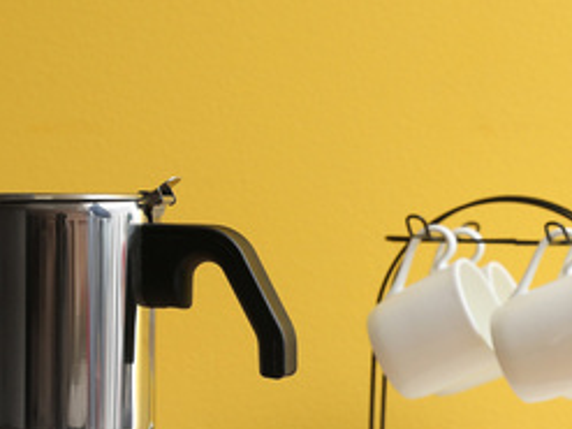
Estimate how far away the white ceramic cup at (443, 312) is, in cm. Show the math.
Edges: (434, 224), (434, 396)
True size ≈ 13.6 cm
Apparent size = 396 - 224 = 172 px
Focal length ≈ 1540 px
Depth = focal length × true size / apparent size = 1540 × 13.6 / 172 = 121.8 cm
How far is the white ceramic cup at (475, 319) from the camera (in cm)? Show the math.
Edges: (470, 225), (473, 388)
True size ≈ 13.7 cm
Apparent size = √((473 - 470)² + (388 - 225)²) = 163 px
Depth = focal length × true size / apparent size = 1540 × 13.7 / 163 = 129.4 cm
